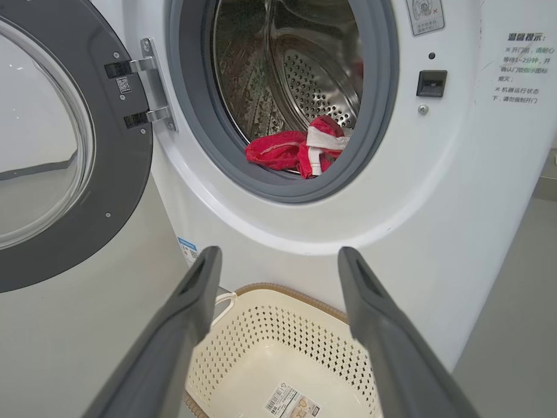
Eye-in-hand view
- From the camera, how far is the steel drum near [307, 70]?
(1) 66.9 cm (2) 201.7 cm (3) 116.2 cm (4) 38.6 cm
- (1) 66.9 cm
- What depth does the camera see the surface at [547, 88] at?
(1) 20.5 cm (2) 14.1 cm (3) 9.7 cm (4) 6.7 cm
- (1) 20.5 cm
- Which of the surface at [0, 370] and the surface at [419, 175] is at the greater distance from the camera?
(1) the surface at [0, 370] (2) the surface at [419, 175]
- (1) the surface at [0, 370]
- Check whether the surface at [350, 148] lies at a greater depth than the surface at [79, 391].
(1) Yes (2) No
- (2) No
- Is distance camera to the surface at [183, 178] smaller than 110 cm?
(1) No (2) Yes
- (2) Yes
- i need the depth for the surface at [62, 409]
(1) 20.9 cm (2) 50.1 cm (3) 32.3 cm
- (2) 50.1 cm
- Give an estimate of the distance between the surface at [62, 409] and the steel drum near [307, 70].
(1) 120.9 cm (2) 83.1 cm (3) 57.2 cm
- (2) 83.1 cm
- How far off is the surface at [419, 175] from the surface at [79, 391]?
(1) 107.2 cm (2) 27.1 cm (3) 42.8 cm (4) 67.8 cm
- (4) 67.8 cm
